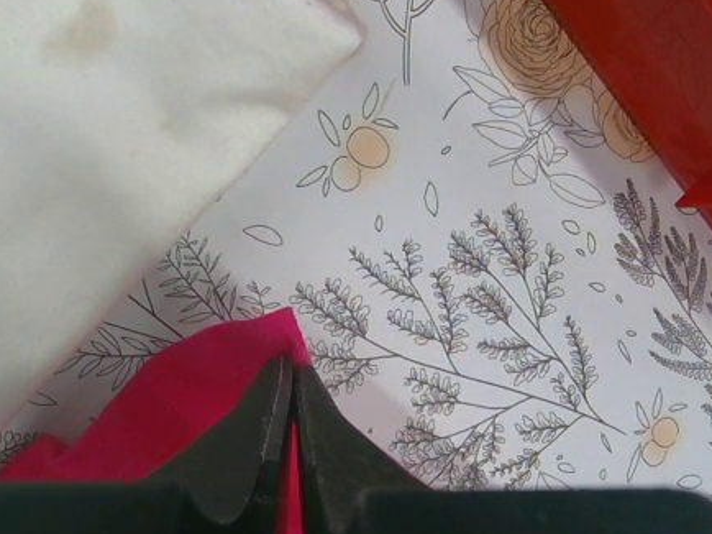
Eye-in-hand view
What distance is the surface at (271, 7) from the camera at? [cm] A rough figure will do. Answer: 13 centimetres
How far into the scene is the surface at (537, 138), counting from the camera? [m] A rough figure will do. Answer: 0.20 metres
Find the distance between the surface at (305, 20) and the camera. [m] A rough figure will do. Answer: 0.13 metres
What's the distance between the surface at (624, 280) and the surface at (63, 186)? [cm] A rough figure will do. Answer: 17 centimetres
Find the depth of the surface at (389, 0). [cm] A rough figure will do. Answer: 19 centimetres
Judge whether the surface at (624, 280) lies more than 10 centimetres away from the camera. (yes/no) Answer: yes
